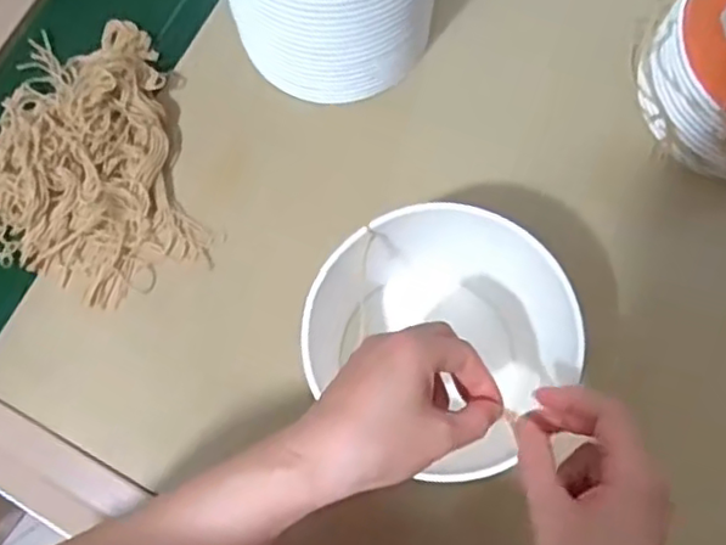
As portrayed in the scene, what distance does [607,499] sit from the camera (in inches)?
14.22

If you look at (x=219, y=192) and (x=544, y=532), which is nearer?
(x=544, y=532)

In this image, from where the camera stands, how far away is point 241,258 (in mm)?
585

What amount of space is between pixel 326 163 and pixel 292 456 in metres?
0.317

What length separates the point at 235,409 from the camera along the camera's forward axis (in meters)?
0.564

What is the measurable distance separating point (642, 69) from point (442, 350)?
1.175 ft

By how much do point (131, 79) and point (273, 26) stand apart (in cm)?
12.2

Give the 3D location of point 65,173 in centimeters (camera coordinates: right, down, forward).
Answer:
(-23.0, -7.7, 57.0)

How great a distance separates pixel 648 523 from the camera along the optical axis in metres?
0.359

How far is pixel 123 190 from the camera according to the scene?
0.585 meters

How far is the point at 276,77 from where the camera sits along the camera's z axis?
23.47 inches

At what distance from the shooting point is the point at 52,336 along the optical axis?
1.909 ft

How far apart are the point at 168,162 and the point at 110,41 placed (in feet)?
0.389

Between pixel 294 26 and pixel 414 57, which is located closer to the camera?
pixel 294 26

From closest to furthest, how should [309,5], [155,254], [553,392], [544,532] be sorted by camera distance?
[544,532] < [553,392] < [309,5] < [155,254]

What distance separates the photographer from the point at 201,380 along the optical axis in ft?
1.851

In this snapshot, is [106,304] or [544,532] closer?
[544,532]

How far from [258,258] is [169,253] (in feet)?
0.240

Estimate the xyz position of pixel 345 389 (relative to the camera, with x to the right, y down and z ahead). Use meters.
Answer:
(-0.008, 0.058, 0.368)

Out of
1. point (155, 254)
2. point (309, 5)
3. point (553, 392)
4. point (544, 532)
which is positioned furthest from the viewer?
point (155, 254)

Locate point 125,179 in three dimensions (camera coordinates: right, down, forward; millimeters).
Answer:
(-188, -74, 588)

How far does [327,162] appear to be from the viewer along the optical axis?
2.003ft

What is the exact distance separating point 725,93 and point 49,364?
1.751 feet
